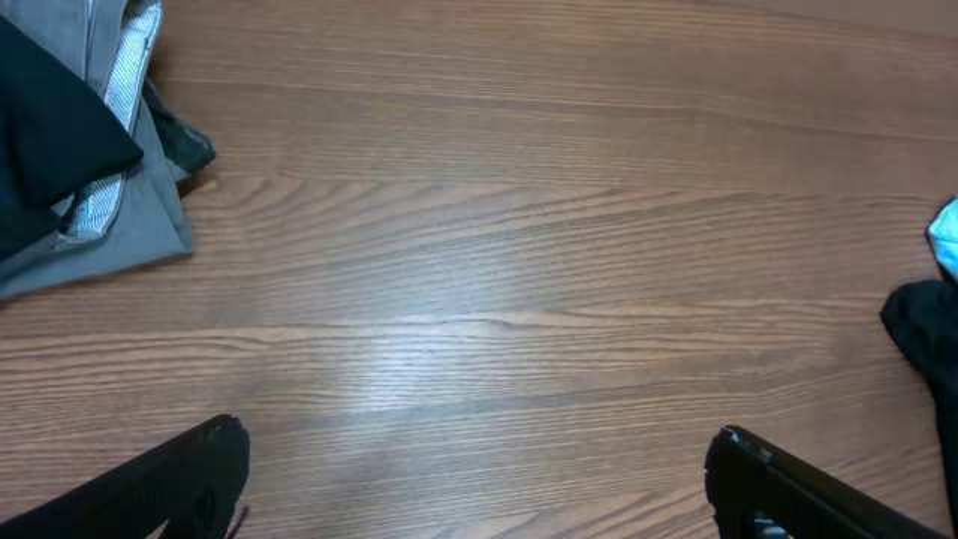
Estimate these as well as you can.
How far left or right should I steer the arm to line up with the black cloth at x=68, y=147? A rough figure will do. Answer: left: 0.25 m
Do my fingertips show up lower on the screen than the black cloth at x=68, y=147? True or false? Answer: true
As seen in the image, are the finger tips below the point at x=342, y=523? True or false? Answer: false
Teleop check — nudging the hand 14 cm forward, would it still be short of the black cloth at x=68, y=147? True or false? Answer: true
